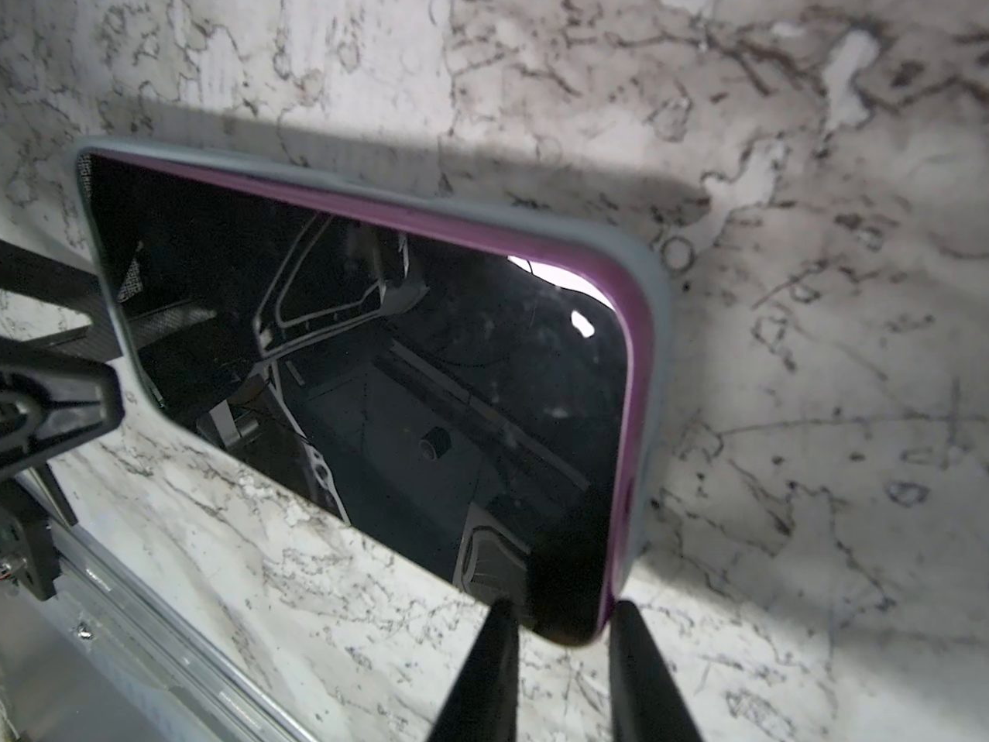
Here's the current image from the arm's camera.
1. Left or right: which way must the jaws travel to line up with the phone at 417,353?
Left.
2. Advance the TCP 42 mm along its approach direction: would it remain short of the phone at 417,353? Write 1 for yes and 0 for no.
0
3. wrist camera: gripper needs up or down to point at the phone at 417,353?
Up.
